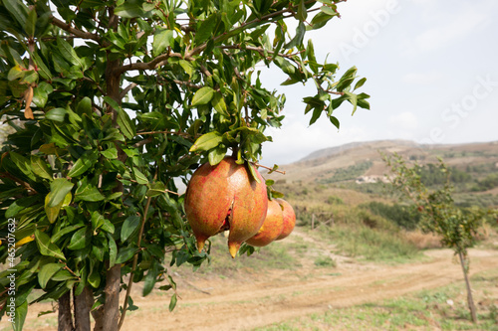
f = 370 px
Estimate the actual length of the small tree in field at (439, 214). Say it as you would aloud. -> One hundred sixty-seven centimetres.
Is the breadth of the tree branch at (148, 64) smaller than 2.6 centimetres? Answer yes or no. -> Yes.
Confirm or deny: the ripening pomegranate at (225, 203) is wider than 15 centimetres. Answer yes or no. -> No.
